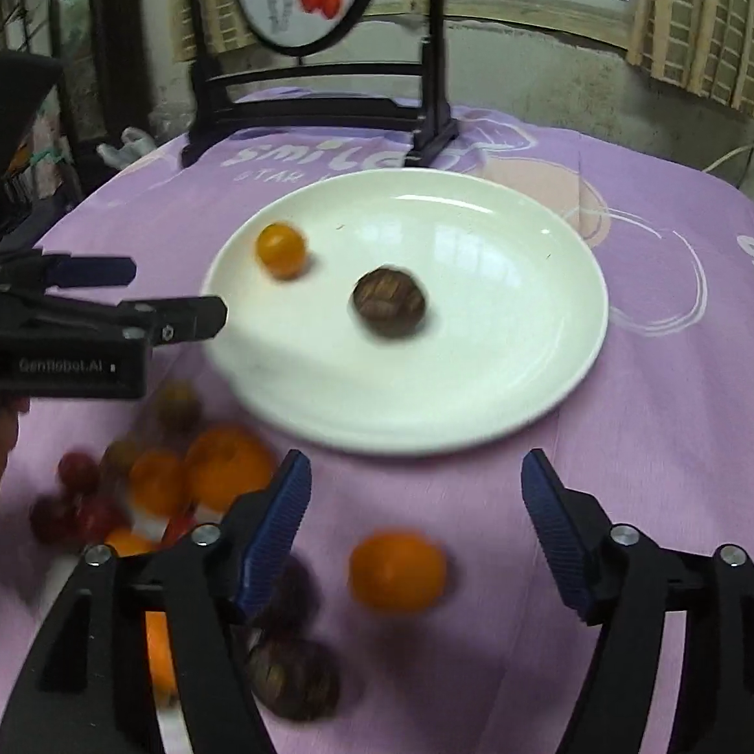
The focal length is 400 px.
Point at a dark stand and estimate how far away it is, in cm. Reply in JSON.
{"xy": [431, 124], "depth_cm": 38.0}
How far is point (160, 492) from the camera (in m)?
0.153
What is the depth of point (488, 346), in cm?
23.4
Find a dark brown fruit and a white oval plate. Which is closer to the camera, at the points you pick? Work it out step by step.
Dark brown fruit: at (388, 297), depth ≈ 22.5 cm
White oval plate: at (517, 306), depth ≈ 25.5 cm
Depths: 22.5 < 25.5
Closer to the camera: dark brown fruit
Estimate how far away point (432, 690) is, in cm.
12.3
